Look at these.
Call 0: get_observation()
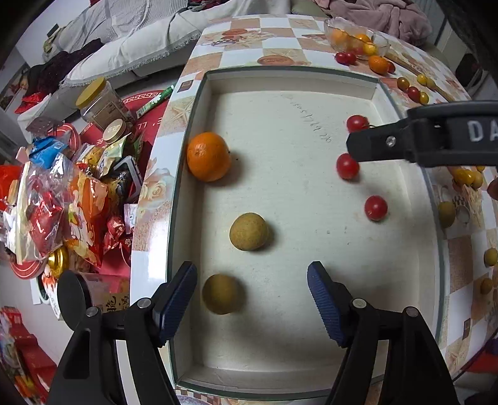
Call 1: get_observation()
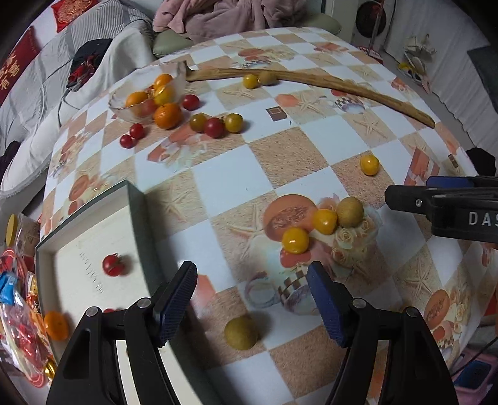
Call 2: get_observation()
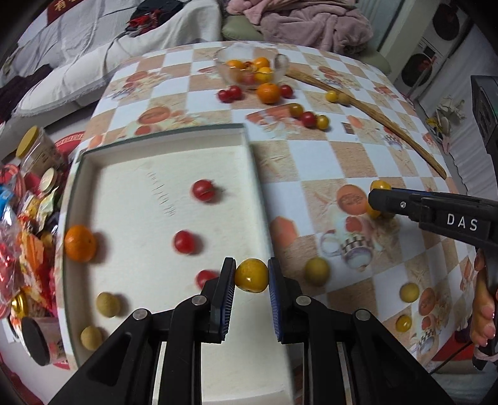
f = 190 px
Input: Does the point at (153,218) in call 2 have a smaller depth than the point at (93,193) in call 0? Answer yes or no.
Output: yes
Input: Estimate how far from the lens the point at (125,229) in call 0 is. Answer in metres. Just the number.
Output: 0.306
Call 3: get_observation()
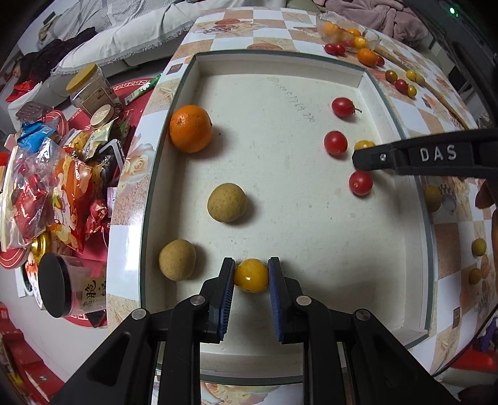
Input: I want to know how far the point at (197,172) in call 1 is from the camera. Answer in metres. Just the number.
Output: 0.197
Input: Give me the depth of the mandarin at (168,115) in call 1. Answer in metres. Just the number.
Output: 0.209
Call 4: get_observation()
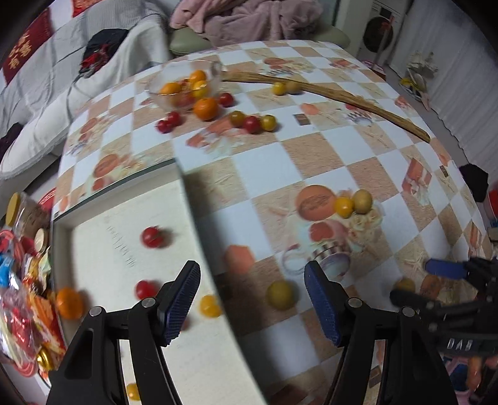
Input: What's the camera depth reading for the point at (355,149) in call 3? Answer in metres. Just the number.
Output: 0.148
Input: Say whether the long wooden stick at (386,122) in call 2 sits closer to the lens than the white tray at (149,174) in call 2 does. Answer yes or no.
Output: no
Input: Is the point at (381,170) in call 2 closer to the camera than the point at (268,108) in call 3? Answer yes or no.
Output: no
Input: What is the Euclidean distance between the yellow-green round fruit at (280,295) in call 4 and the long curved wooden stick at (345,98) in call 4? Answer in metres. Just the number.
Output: 0.328
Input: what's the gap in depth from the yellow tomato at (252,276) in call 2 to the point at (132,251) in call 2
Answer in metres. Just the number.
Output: 0.060
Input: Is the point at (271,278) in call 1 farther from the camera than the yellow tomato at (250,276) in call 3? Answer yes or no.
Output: yes
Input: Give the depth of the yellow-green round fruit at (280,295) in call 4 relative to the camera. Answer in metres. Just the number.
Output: 0.146
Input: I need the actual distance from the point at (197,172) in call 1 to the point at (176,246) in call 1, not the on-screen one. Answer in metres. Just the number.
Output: 0.078
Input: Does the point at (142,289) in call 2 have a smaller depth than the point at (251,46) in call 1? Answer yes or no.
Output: yes
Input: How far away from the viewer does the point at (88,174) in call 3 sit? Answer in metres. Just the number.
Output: 0.253
